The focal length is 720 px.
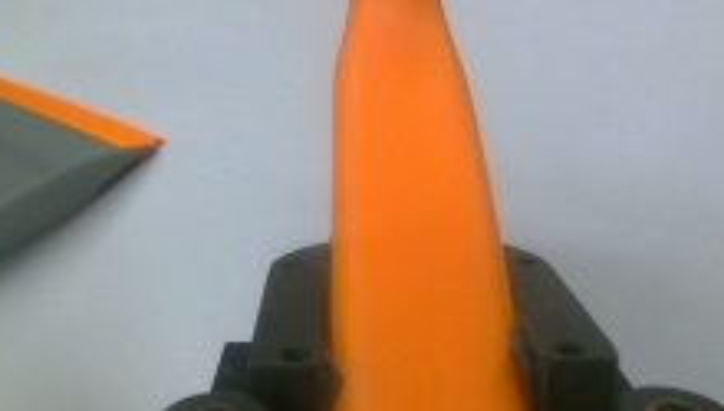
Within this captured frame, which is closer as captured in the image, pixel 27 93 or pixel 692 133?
pixel 692 133

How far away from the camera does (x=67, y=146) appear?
0.316 metres

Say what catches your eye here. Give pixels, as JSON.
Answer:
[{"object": "brush handle", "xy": [419, 198]}]

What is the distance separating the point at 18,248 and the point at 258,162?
102mm

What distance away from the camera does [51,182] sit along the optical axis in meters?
0.271

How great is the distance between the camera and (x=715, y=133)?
227 millimetres

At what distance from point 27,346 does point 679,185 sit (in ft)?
0.722

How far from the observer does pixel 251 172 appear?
27.6 centimetres

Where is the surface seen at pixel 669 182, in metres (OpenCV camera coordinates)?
(0.092, -0.007, 0.218)

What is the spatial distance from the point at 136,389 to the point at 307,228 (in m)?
0.077

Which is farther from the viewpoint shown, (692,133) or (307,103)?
(307,103)

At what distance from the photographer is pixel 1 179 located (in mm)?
317

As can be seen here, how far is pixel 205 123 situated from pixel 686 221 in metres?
0.194

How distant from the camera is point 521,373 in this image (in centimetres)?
7.8

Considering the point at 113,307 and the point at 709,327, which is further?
the point at 113,307

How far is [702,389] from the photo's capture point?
0.171m

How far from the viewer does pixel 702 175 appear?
217mm

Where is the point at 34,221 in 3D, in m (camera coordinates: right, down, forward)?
(-0.128, 0.007, 0.276)
